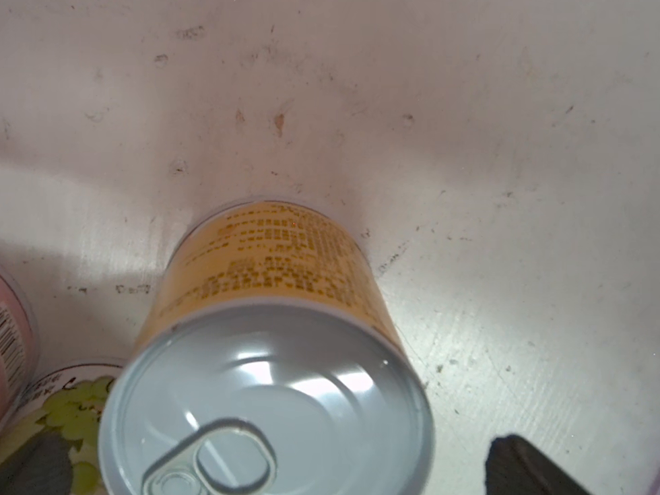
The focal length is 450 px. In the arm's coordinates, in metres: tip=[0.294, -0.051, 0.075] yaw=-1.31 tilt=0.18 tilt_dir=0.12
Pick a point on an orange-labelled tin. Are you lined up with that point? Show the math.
Orange-labelled tin: at (267, 430)
Where the gripper would land: (273, 437)
Error right in the picture ≈ -0.002 m
Error up in the picture ≈ 0.001 m
Picture right, in the arm's axes = (cos(yaw), sin(yaw)) = (cos(-1.31), sin(-1.31)) = (0.258, -0.966)
Picture up, in the arm's axes = (-sin(yaw), cos(yaw)) = (0.966, 0.258)
Move = error right · picture right + error up · picture up = -0.002 · (0.258, -0.966) + 0.001 · (0.966, 0.258) = (0.000, 0.002) m
New position = tip + move = (0.294, -0.051) + (0.000, 0.002) = (0.294, -0.049) m
Distance to move = √(0.000² + 0.002²) = 0.002 m
Lined up (within 0.02 m)? 0.002 < 0.02, so yes
